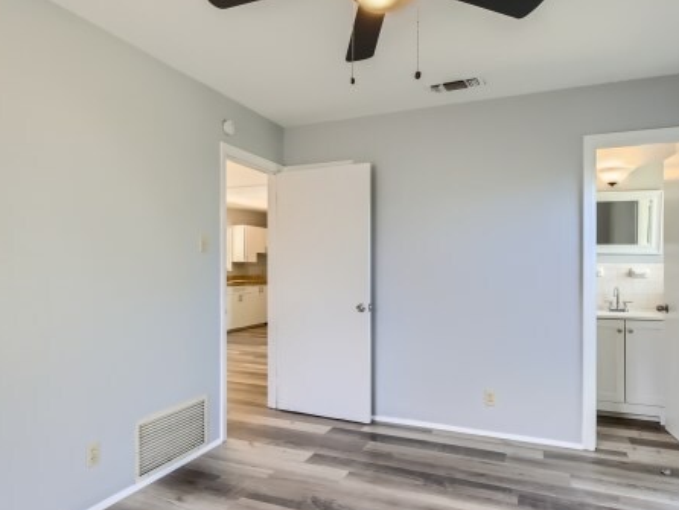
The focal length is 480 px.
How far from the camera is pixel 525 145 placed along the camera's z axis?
3522 mm

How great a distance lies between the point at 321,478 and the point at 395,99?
2625 millimetres

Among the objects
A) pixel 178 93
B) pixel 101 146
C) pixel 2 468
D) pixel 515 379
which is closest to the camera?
pixel 2 468

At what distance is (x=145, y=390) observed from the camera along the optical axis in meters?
2.65

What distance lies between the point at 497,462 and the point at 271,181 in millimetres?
2687

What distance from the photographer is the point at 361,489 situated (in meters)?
2.70

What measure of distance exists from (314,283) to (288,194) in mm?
788

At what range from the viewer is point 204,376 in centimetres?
316

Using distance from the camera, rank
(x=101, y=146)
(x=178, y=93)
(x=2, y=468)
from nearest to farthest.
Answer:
(x=2, y=468) → (x=101, y=146) → (x=178, y=93)

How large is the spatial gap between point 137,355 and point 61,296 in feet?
1.98

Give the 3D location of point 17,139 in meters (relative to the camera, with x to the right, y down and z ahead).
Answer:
(-1.38, -0.50, 1.97)

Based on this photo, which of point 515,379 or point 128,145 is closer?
point 128,145

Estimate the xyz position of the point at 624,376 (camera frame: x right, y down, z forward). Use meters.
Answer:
(2.27, 0.98, 4.05)

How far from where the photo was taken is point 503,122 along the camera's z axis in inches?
141

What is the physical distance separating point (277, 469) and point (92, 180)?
1.99 metres

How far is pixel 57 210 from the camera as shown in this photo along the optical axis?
7.02 ft

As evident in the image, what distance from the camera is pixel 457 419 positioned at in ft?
12.0

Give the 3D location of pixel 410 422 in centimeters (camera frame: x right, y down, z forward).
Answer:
(54, 131, 378)

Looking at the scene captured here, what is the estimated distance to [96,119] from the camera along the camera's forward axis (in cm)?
236

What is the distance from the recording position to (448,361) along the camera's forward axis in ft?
12.1

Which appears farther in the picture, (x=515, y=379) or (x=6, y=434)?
(x=515, y=379)

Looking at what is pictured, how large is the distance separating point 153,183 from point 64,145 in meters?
0.58

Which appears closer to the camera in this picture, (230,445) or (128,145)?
(128,145)
